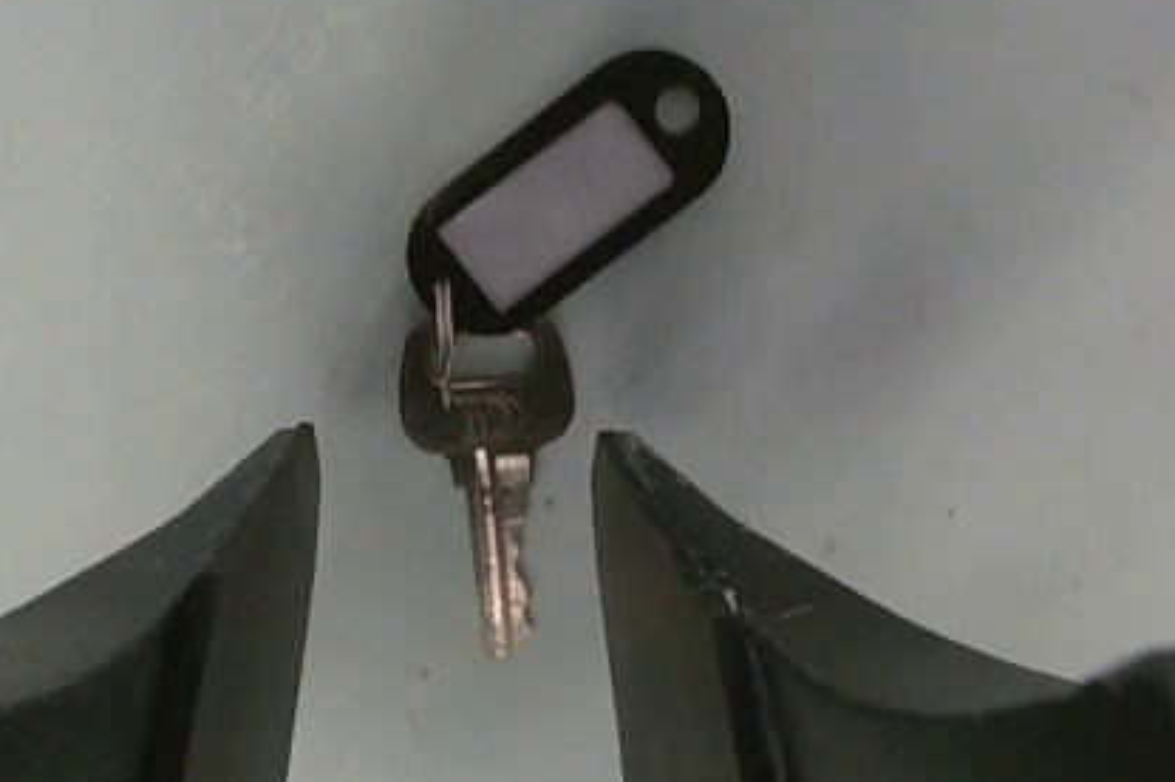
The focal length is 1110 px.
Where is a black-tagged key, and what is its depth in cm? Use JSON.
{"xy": [629, 145], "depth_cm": 15.1}
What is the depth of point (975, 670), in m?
0.071
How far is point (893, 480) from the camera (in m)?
0.160
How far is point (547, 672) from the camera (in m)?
0.169
